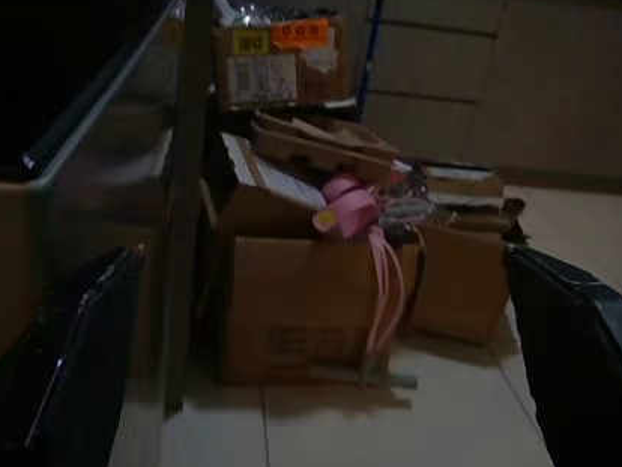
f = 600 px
> For pixel (552, 428) and pixel (0, 374), which is farther from the camera?
A) pixel (0, 374)
B) pixel (552, 428)
B) pixel (552, 428)
> How much distance lies between pixel (241, 271) and pixel (29, 182), point to point?
A) 125.5 cm
B) 78.0 cm
C) 325.0 cm
D) 202.0 cm
B) 78.0 cm
> How much further from the lens than pixel (39, 392) is pixel (235, 293)?
A) 82.2 cm
B) 177.1 cm
A) 82.2 cm
> Is pixel (266, 235) or is pixel (29, 182) the farther one from the camera?
A) pixel (29, 182)
B) pixel (266, 235)
B) pixel (266, 235)
> depth from camera for pixel (241, 271)
A) 88.1 cm
B) 56.1 cm
A) 88.1 cm
> how far is it pixel (552, 428) to pixel (39, 392)
A) 11.2 cm
B) 7.3 cm
B) 7.3 cm
> How far is it from pixel (266, 235) over to pixel (0, 374)?
A) 82.7 cm
B) 29.4 cm
C) 17.5 cm
D) 49.3 cm
A) 82.7 cm
